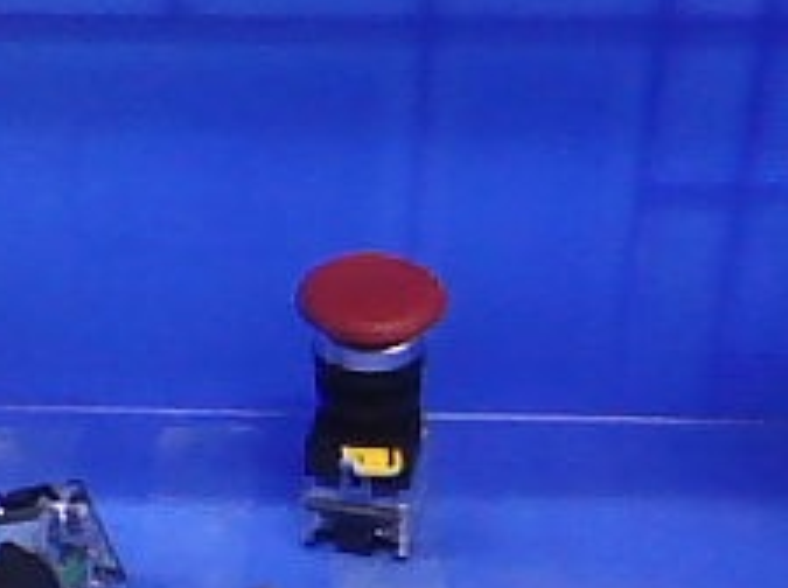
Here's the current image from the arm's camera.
Can I get the width of the small red cap located at (365, 302) (cm)? Return JSON.
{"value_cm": 3.6}
How far back from the lens is the small red cap located at (365, 302) (cm)? Return JSON.
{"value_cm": 42.3}
